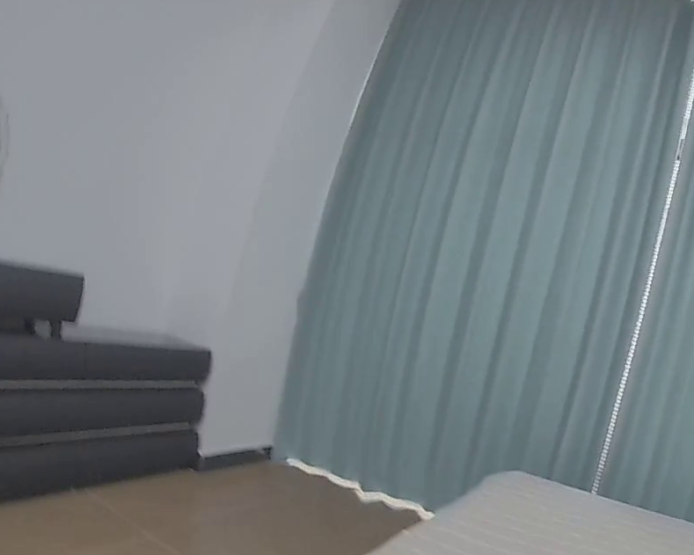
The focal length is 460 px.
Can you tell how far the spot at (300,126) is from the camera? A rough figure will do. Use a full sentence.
The photo places the spot at (300,126) at a depth of 228 cm.
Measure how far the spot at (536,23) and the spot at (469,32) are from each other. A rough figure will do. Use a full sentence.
The Euclidean distance from the spot at (536,23) to the spot at (469,32) measures 35 cm.
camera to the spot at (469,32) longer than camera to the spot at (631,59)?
yes
